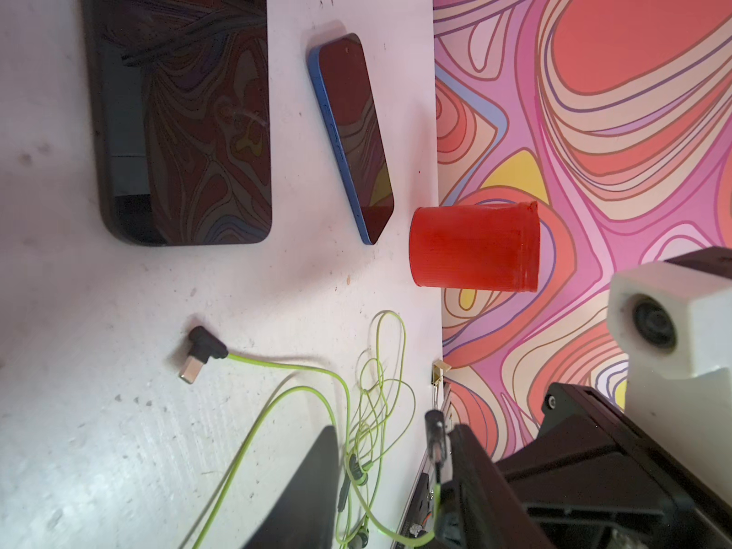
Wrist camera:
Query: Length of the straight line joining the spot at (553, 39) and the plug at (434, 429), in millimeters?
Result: 573
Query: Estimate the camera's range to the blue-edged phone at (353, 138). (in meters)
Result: 0.245
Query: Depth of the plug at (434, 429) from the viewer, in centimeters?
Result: 10.6
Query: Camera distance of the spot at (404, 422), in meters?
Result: 0.396
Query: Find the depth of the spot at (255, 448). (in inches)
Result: 7.0
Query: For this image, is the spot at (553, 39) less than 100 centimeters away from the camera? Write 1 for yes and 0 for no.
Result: 1
